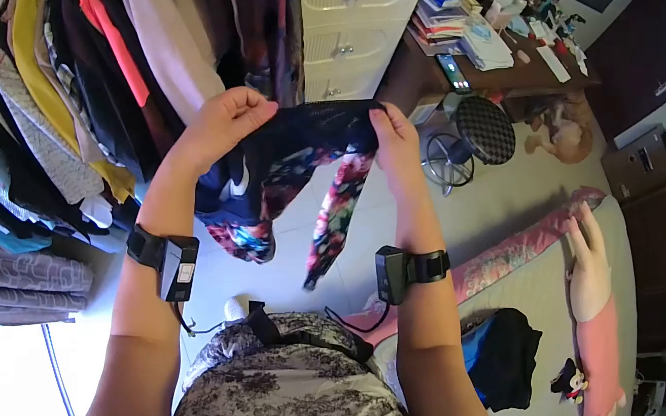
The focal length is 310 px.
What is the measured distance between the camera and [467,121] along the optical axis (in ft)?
3.93

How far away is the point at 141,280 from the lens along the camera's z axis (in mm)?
274

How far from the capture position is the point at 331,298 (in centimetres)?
153.3

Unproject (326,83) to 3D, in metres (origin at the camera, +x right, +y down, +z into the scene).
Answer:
(-0.012, -0.480, 1.142)

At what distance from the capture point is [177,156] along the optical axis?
0.30 m

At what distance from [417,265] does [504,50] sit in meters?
1.07

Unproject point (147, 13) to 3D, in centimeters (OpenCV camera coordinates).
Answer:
(-24.6, -27.9, 31.9)

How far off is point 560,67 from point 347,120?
54.50 inches

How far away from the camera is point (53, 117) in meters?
0.37

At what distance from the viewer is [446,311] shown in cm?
36.3

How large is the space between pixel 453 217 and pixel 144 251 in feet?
4.99

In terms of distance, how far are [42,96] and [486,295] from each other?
124.5cm

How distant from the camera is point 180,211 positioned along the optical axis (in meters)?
0.31

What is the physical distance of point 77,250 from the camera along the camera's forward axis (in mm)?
1083

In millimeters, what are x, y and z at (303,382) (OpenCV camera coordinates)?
(-23, 168, 268)

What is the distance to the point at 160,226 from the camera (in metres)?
0.29

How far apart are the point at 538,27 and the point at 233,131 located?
164.3 cm
